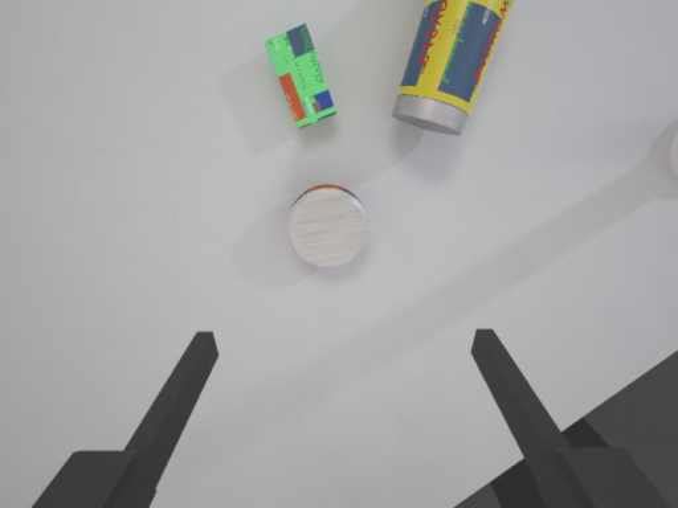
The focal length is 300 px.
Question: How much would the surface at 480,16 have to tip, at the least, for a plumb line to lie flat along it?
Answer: 86 degrees

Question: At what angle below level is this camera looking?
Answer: 69 degrees

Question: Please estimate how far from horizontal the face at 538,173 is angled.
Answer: 0 degrees

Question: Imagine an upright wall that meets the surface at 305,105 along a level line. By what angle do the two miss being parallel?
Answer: 90 degrees

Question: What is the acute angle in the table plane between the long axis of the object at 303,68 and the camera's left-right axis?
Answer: 70 degrees

